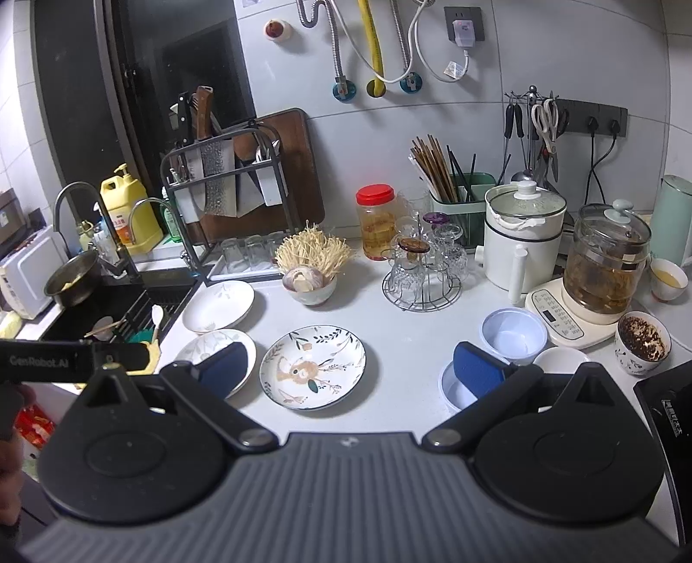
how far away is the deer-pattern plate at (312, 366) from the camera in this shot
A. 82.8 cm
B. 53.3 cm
B
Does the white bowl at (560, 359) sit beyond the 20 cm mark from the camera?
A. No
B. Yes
B
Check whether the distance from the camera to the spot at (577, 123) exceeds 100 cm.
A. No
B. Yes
A
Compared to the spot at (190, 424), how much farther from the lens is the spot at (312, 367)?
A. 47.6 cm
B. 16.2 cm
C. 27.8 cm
A
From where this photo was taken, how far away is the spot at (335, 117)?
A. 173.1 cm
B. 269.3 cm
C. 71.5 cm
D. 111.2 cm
C
